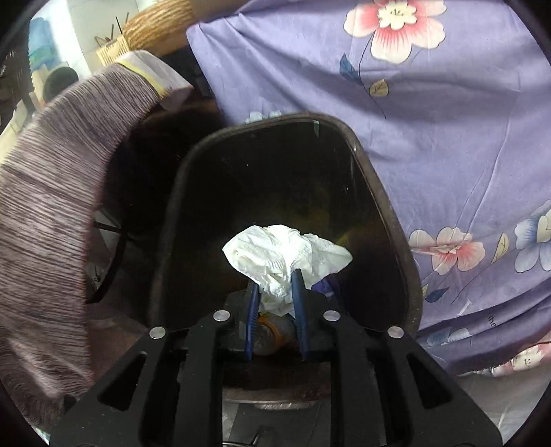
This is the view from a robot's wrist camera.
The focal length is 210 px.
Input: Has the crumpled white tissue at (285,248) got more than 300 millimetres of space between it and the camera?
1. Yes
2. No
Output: 2. No
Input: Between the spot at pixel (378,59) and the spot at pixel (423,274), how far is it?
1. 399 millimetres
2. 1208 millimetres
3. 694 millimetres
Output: 1. 399 millimetres
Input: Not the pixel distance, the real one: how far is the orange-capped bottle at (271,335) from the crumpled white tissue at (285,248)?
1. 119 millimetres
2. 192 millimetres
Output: 2. 192 millimetres
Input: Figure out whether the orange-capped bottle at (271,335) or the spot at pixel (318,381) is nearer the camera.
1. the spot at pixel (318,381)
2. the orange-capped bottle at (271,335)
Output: 1. the spot at pixel (318,381)
